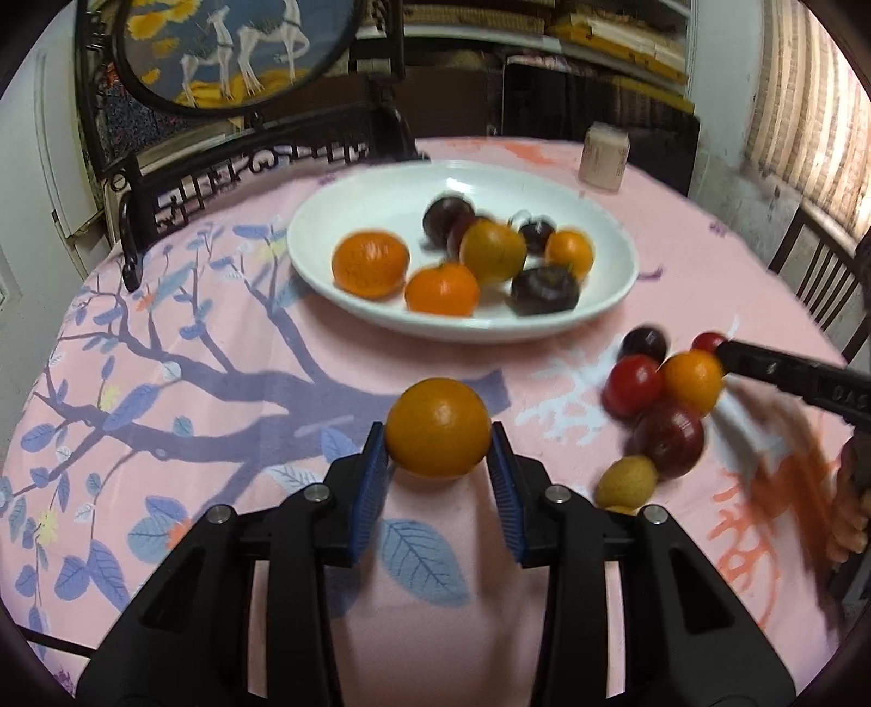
Is the orange more than 2 inches in width? Yes or no?
no
Quick check: how far is the orange near (439,428) from the yellow-green fruit near (626,482)? [inches]
3.3
